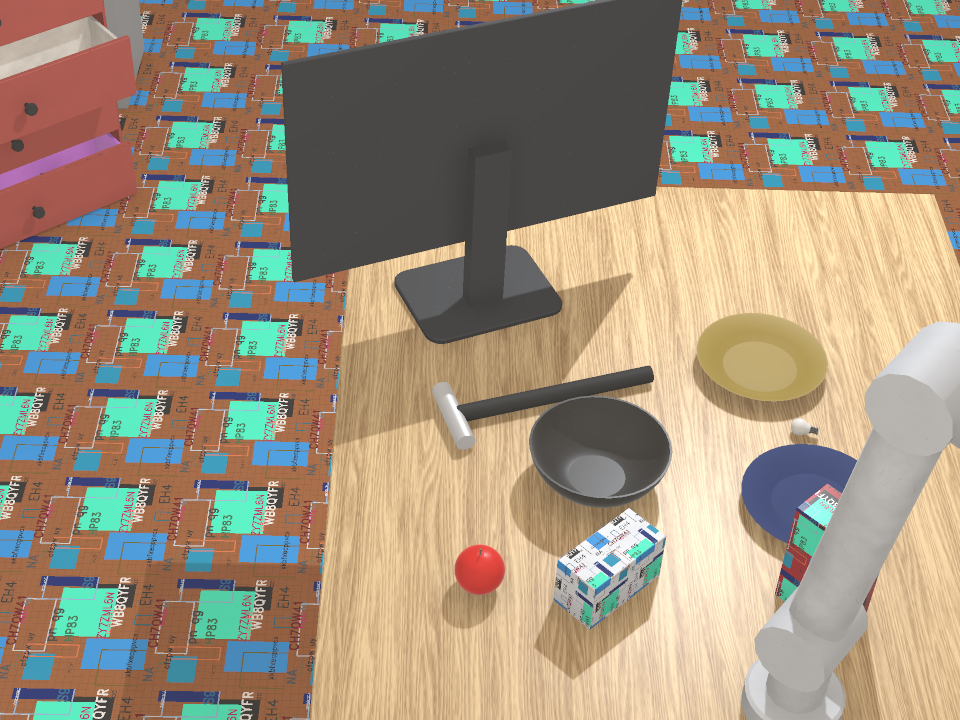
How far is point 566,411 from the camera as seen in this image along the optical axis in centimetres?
220.3

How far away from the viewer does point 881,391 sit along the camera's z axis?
150.2cm

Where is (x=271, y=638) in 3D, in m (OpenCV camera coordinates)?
(-0.367, 0.491, 2.861)

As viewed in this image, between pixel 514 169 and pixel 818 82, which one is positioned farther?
pixel 818 82

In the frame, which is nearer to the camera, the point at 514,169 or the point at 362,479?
the point at 362,479

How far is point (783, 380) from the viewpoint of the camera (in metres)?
2.330

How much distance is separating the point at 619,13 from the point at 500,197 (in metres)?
0.304

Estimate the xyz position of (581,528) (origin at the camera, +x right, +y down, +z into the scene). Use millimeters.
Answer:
(132, 219, 2112)

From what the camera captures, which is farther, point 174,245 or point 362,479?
point 174,245

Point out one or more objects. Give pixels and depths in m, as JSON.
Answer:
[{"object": "box", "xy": [609, 568], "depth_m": 1.964}, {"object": "monitor", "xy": [474, 150], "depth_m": 2.244}]

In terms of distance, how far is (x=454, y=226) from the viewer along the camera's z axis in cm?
233.4

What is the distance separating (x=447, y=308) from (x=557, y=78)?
1.277 ft

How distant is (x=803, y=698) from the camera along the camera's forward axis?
1.849 metres

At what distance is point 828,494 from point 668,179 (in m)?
2.053

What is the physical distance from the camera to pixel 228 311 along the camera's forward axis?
137.78 inches

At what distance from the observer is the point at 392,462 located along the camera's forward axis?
2.187 metres

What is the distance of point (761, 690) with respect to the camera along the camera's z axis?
189.1cm

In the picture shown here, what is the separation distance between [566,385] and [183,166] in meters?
1.875
